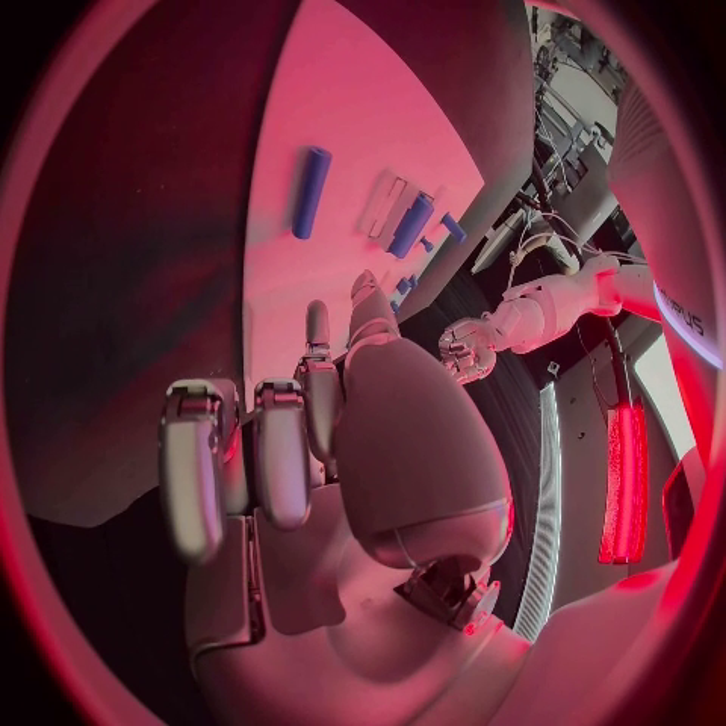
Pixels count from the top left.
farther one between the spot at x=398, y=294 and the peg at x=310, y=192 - the spot at x=398, y=294
